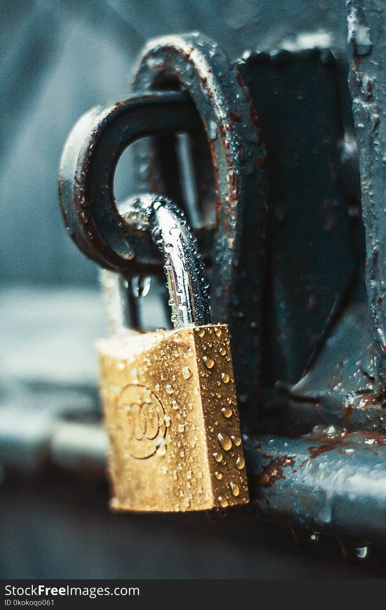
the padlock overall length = 65 millimetres
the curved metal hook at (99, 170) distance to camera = 224 millimetres
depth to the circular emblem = 224 millimetres
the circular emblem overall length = 16 millimetres
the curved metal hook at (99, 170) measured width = 36 millimetres
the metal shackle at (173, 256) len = 30 millimetres
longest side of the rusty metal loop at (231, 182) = 80 millimetres
